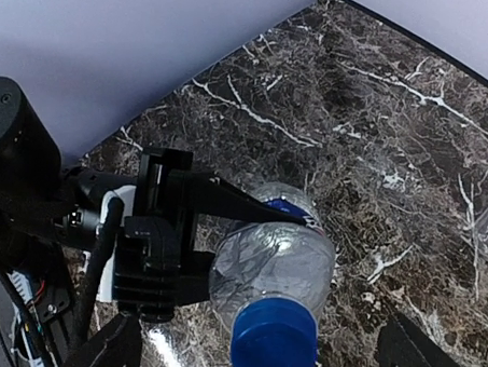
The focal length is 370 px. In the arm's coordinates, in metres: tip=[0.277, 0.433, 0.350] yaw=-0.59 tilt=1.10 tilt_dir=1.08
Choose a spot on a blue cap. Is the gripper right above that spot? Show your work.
Blue cap: pixel (274, 349)
Going straight down, the gripper lands at: (275, 344)
Error right in the image ≈ 0.000 m
Error up in the image ≈ -0.001 m
Image right, in the arm's axes = (cos(yaw), sin(yaw)) = (cos(-0.59), sin(-0.59)) = (0.831, -0.556)
Image up, in the arm's axes = (-sin(yaw), cos(yaw)) = (0.556, 0.831)
Move = error right * image right + error up * image up = 0.000 * (0.831, -0.556) + (-0.001) * (0.556, 0.831) = (-0.001, -0.001) m
Goal = tip + move = (0.277, 0.433) + (-0.001, -0.001) = (0.276, 0.432) m
Distance to move = sqrt((-0.001)^2 + (-0.001)^2) = 0.001 m
Lined up (within 0.02 m)? 0.001 < 0.02, so yes
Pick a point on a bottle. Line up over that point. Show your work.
Bottle: pixel (272, 271)
Going straight down, the gripper lands at: (275, 344)
Error right in the image ≈ -0.008 m
Error up in the image ≈ 0.041 m
Image right, in the arm's axes = (cos(yaw), sin(yaw)) = (cos(-0.59), sin(-0.59)) = (0.831, -0.556)
Image up, in the arm's axes = (-sin(yaw), cos(yaw)) = (0.556, 0.831)
Move = error right * image right + error up * image up = -0.008 * (0.831, -0.556) + 0.041 * (0.556, 0.831) = (0.016, 0.039) m
Goal = tip + move = (0.277, 0.433) + (0.016, 0.039) = (0.293, 0.472) m
Distance to move = sqrt(0.016^2 + 0.039^2) = 0.042 m
Already lined up (within 0.02 m)? 0.042 >= 0.02, so no
